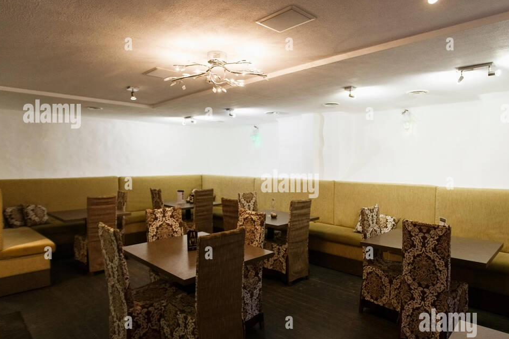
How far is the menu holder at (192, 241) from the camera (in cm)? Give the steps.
Edge pixels: (191, 229), (193, 250)
True span ~ 18.9 cm
Apparent span = sqrt((193 - 191)**2 + (250 - 229)**2) = 21 px
Focal length ~ 330 px
Distance = focal length * true span / apparent span = 330 * 18.9 / 21 = 297.0 cm
